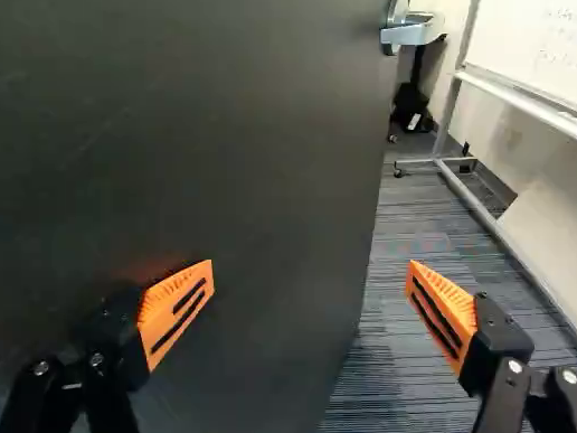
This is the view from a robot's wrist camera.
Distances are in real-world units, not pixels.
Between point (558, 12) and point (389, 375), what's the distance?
approx. 1401 millimeters
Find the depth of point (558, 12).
approx. 832 millimeters
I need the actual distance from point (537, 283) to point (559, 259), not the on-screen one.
approx. 134 millimeters
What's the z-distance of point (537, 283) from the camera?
approx. 1066 millimeters
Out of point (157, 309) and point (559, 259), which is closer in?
point (157, 309)
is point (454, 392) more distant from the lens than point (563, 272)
no
